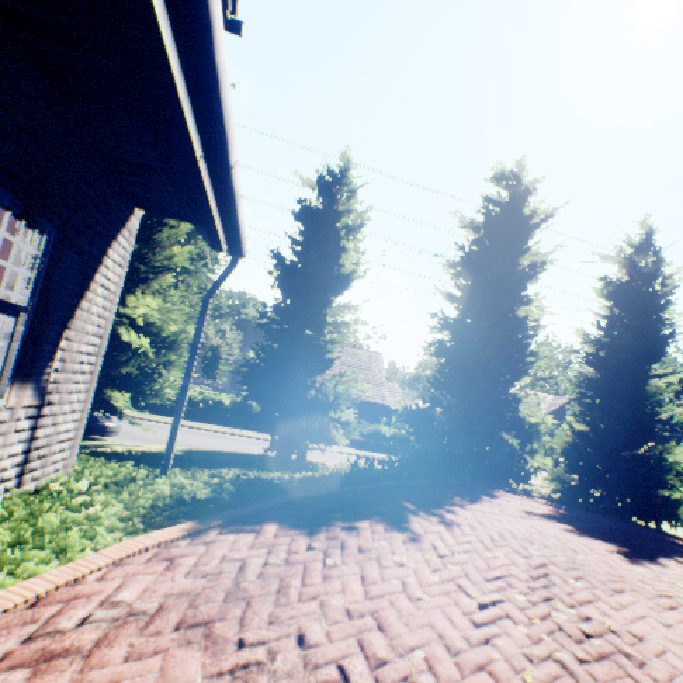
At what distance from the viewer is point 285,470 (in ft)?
34.8

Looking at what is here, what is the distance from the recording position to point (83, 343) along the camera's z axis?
5490mm

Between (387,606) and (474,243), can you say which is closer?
(387,606)

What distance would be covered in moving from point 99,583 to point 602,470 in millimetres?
14567

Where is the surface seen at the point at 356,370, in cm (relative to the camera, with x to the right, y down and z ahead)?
(140, 243, 3657)

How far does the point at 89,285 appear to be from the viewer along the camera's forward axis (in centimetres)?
530

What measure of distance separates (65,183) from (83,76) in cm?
111

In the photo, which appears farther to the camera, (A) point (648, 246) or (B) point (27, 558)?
(A) point (648, 246)

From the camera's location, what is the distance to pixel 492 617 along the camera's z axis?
3.36 meters

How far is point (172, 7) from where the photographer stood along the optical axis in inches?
90.8

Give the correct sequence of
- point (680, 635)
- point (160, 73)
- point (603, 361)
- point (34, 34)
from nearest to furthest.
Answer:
point (160, 73)
point (34, 34)
point (680, 635)
point (603, 361)

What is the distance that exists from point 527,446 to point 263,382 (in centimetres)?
750

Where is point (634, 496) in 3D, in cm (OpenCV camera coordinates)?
(897, 476, 1273)

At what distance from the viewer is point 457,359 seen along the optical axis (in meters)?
13.2

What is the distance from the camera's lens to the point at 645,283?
565 inches

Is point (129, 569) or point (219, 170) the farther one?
point (219, 170)

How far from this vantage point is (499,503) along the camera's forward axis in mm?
8372

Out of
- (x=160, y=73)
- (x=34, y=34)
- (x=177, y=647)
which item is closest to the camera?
(x=177, y=647)

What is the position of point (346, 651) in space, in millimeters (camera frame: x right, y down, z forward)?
(42, 1908, 2697)

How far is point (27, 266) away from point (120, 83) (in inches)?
70.5

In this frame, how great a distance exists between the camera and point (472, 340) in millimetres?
13149

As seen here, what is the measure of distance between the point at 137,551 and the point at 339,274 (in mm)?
9637

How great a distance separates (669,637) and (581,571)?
1293 mm
